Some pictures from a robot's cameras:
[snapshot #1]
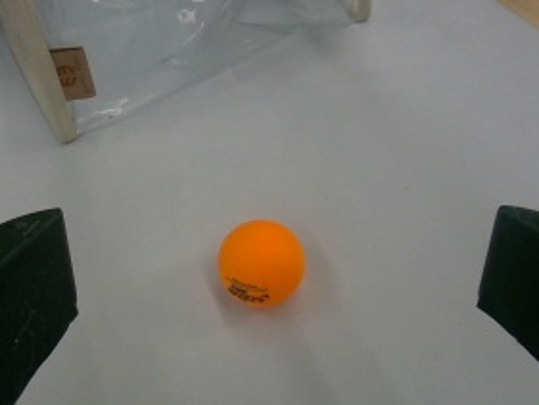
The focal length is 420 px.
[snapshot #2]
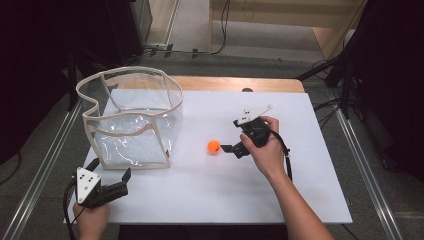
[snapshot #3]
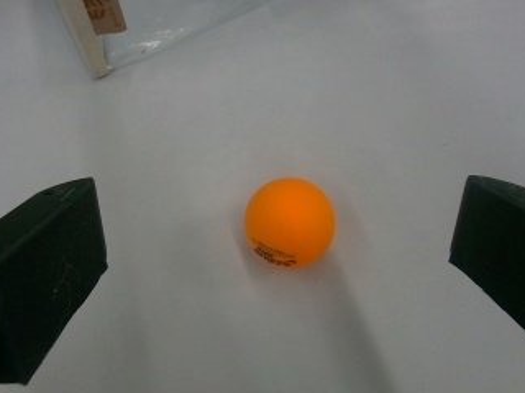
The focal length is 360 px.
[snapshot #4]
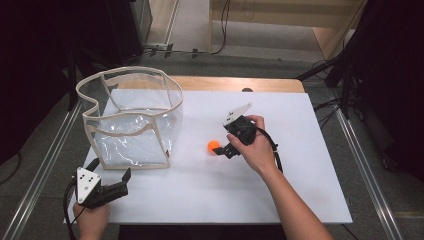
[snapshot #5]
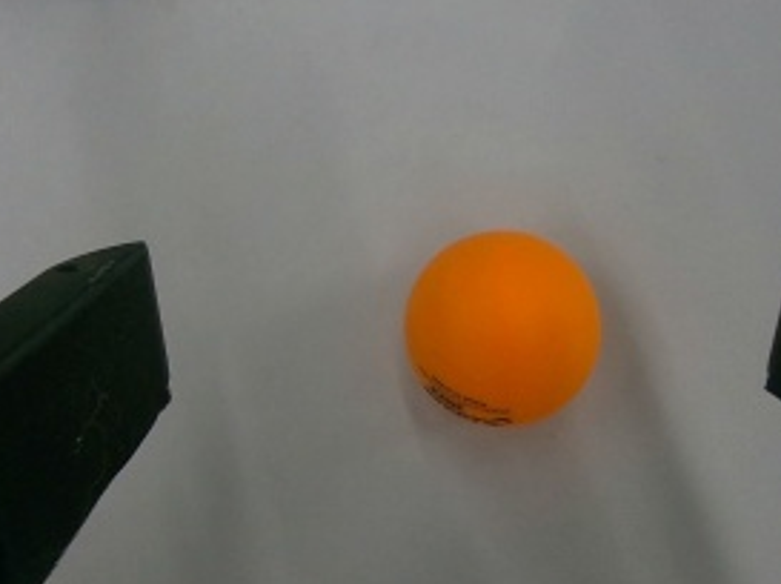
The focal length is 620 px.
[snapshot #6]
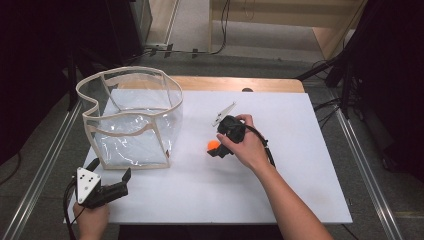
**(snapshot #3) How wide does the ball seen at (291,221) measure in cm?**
3.7 centimetres

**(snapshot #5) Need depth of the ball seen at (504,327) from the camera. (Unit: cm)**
11.3 centimetres

